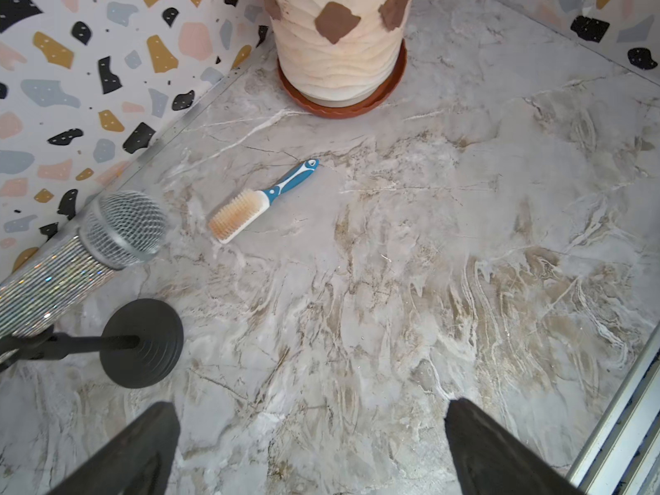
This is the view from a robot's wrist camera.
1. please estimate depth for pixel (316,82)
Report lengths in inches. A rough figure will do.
17 in, roughly.
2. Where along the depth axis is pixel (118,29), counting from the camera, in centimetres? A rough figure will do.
It's roughly 35 cm from the lens.
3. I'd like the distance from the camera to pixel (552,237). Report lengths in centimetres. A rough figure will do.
Maybe 41 cm.
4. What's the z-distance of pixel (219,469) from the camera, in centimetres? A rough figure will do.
Close to 33 cm.
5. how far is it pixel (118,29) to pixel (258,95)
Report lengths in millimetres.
Close to 201 mm.
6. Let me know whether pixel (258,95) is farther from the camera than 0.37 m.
yes
